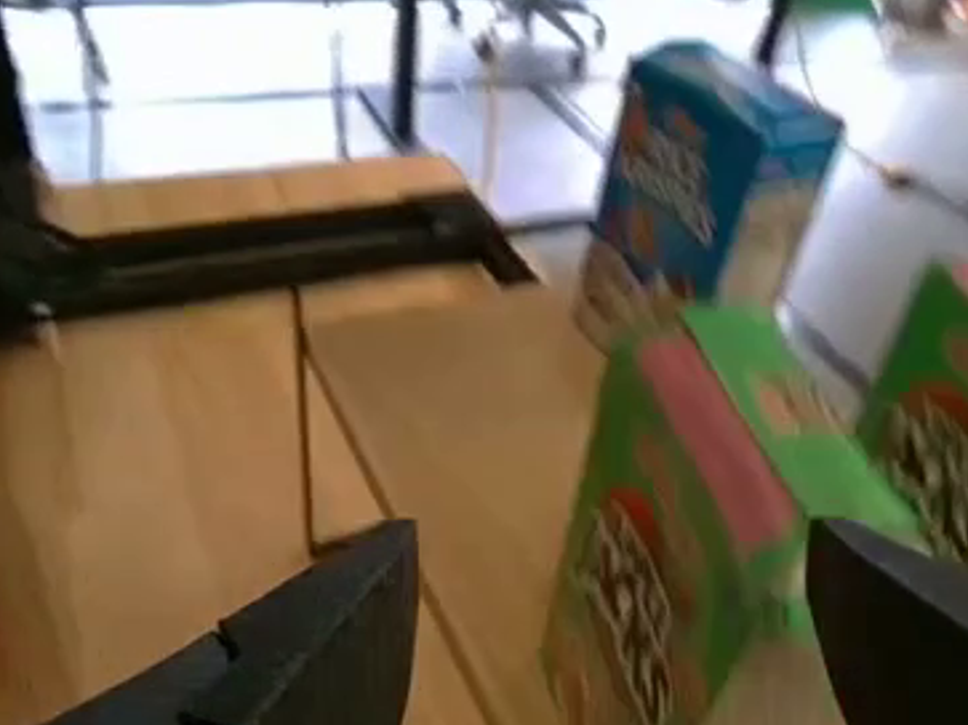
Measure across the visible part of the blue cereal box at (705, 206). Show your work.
Real size ≈ 8.0 cm
Edge pixels: (605, 183), (803, 229)
Size in pixels = √((803 - 605)² + (229 - 183)²) = 203 px
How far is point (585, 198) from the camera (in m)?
2.648
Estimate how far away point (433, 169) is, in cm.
78.1
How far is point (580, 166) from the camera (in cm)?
279.8
